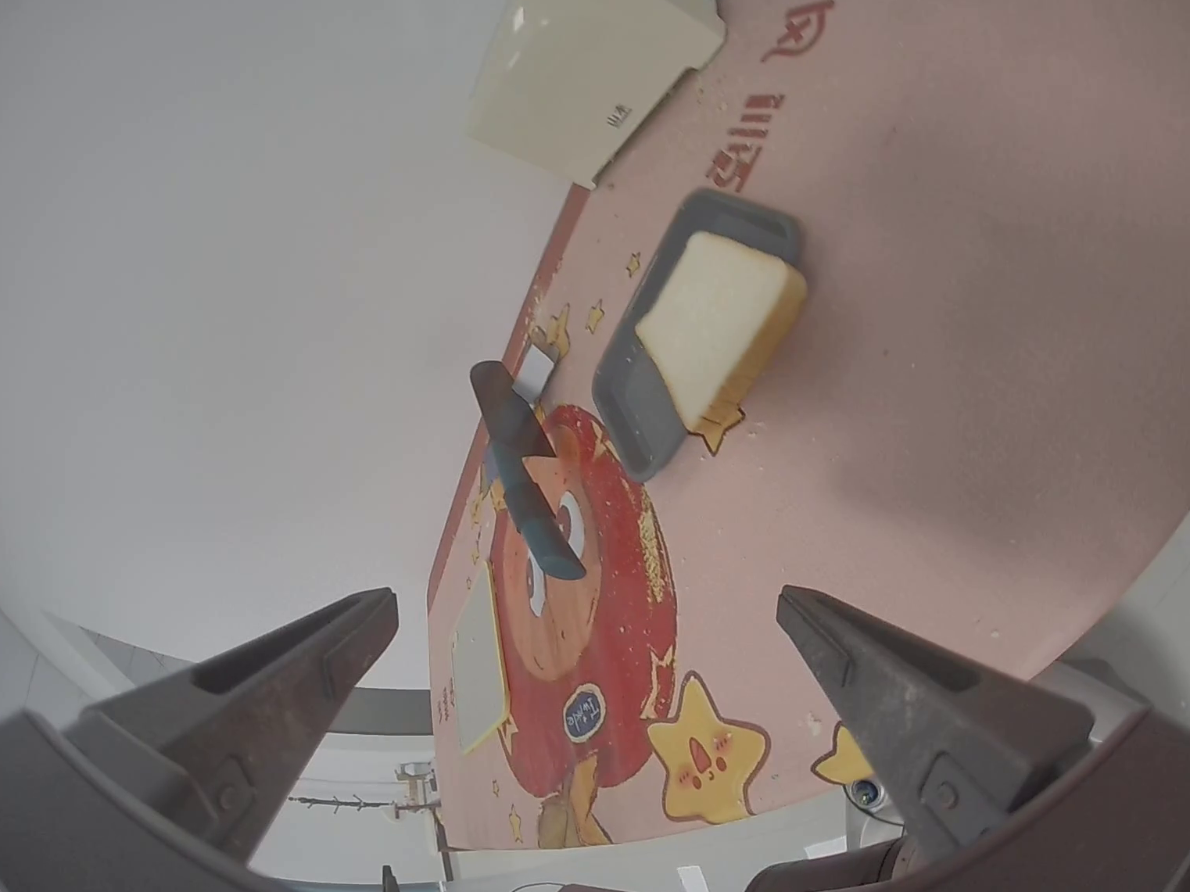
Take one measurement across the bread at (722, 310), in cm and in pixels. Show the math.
True size: about 7.4 cm
Endpoints: (672, 396), (758, 250)
Size in the image = sqrt((758 - 672)^2 + (396 - 250)^2) = 169 px
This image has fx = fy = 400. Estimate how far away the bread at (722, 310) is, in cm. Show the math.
Distance = focal length * true size / size in the image = 400 * 7.4 / 169 = 17.5 cm
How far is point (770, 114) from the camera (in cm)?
19.4
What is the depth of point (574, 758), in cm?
22.8
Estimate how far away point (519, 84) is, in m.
0.301
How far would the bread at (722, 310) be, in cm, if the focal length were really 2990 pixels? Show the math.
Distance = focal length * true size / size in the image = 2990 * 7.4 / 169 = 130.9 cm
